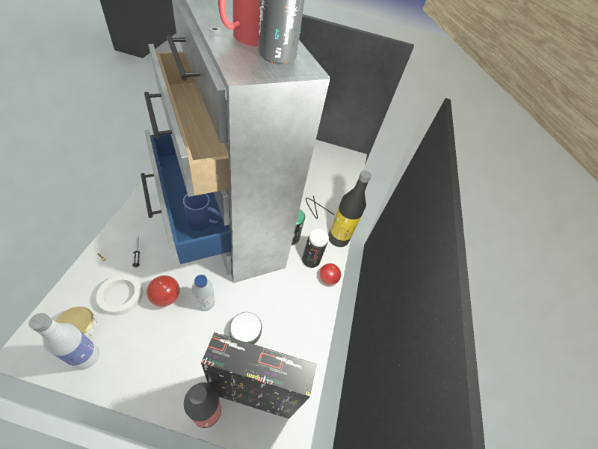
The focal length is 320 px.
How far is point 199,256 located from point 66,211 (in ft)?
4.58

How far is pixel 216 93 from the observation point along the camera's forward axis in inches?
19.34

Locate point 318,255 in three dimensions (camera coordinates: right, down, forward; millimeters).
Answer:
(57, 92, 944)

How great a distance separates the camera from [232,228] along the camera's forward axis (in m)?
0.73

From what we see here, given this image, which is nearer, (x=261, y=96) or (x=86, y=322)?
(x=261, y=96)

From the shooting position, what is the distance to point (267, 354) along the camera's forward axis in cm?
55.9

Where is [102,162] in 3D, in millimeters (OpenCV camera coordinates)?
(-1231, -387, 1994)

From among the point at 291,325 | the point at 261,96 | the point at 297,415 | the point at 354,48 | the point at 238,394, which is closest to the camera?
the point at 261,96

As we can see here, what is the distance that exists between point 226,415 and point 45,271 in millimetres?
1328

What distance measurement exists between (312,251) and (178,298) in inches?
15.65

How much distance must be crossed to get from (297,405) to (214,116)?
1.824 feet

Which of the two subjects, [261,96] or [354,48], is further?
[354,48]

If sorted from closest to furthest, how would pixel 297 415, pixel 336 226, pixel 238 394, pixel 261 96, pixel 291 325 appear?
pixel 261 96 < pixel 238 394 < pixel 297 415 < pixel 291 325 < pixel 336 226

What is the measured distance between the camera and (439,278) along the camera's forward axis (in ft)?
2.54

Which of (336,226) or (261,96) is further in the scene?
(336,226)

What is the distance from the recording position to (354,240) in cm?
191.7

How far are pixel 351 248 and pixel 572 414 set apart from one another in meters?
1.28

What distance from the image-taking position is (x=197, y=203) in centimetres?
86.9

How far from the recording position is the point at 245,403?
2.404 feet

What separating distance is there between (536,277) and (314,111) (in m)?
2.07

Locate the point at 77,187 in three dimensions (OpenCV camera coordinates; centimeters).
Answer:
(-129.0, -21.5, 185.0)

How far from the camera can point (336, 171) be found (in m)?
1.30

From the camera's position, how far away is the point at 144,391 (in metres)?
0.74
